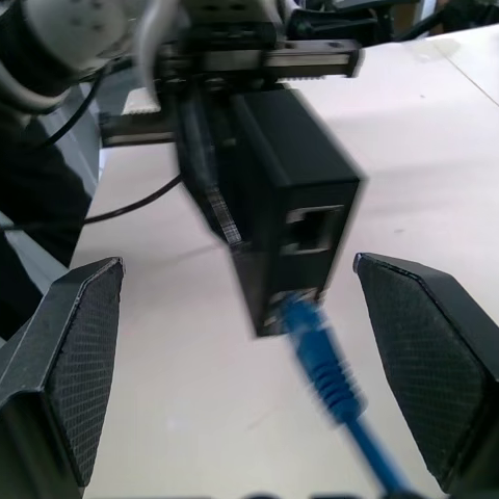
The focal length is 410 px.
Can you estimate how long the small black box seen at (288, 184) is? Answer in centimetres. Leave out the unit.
5.8
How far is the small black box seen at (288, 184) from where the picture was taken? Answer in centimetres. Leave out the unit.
9.2
